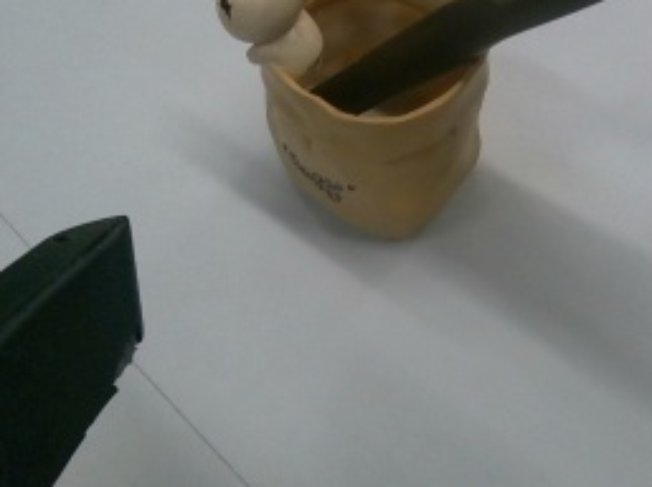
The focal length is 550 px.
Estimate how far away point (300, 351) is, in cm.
20.7
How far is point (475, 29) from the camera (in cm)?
14.8
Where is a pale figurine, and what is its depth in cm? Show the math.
Position in the image: (262, 16)
Edge pixels: (227, 27), (299, 3)
Apparent size = √((299 − 227)² + (27 − 3)²) = 76 px
Physical size ≈ 2.3 cm
Distance = focal length × physical size ÷ apparent size = 550 × 2.3 ÷ 76 = 16.6 cm
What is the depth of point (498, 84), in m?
0.258
